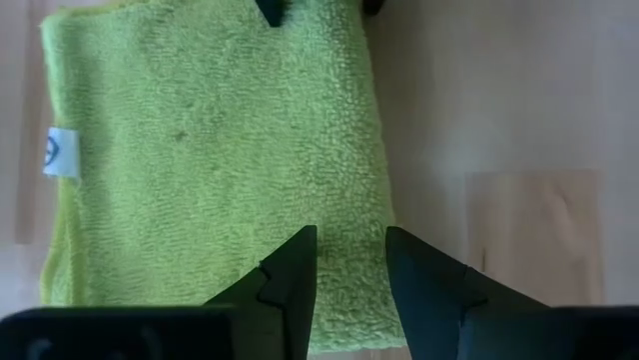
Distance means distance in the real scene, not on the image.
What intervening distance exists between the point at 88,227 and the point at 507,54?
0.598 feet

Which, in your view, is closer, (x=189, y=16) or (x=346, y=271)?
(x=346, y=271)

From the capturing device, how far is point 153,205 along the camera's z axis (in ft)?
0.441

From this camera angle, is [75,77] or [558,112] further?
[75,77]

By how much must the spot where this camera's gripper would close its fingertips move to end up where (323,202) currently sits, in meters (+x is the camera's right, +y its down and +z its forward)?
(-0.010, -0.012, 0.004)

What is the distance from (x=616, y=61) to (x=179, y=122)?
16.4 centimetres

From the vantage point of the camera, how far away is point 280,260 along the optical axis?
7.8 centimetres

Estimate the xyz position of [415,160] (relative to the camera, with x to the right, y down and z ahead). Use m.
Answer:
(0.036, -0.009, 0.123)

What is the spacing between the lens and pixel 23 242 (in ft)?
0.532

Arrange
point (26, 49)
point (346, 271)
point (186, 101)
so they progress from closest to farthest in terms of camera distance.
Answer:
1. point (346, 271)
2. point (186, 101)
3. point (26, 49)

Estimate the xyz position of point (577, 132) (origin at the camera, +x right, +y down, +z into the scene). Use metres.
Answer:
(0.089, -0.018, 0.112)

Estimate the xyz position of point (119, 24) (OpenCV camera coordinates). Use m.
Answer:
(-0.090, -0.070, 0.142)

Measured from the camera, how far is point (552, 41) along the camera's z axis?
0.378ft

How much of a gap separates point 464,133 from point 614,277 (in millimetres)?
68

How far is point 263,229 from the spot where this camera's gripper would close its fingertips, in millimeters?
34

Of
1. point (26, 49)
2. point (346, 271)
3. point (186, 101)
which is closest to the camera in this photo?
point (346, 271)

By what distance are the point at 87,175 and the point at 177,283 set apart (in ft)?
0.207

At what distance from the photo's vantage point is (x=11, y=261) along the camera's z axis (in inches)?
6.42

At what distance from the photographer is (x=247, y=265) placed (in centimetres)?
12.1

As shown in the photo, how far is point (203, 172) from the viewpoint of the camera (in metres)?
0.131

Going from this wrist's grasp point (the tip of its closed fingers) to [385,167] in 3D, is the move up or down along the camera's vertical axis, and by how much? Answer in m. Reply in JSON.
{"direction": "up", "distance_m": 0.025}

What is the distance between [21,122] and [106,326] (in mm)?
195

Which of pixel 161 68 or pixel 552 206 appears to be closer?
pixel 552 206

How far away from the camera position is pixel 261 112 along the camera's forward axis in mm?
126

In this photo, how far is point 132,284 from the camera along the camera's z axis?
0.437 feet

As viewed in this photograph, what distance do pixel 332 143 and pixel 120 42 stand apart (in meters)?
0.108

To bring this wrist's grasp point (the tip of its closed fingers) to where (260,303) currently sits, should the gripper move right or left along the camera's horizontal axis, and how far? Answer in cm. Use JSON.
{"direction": "left", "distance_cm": 2.1}
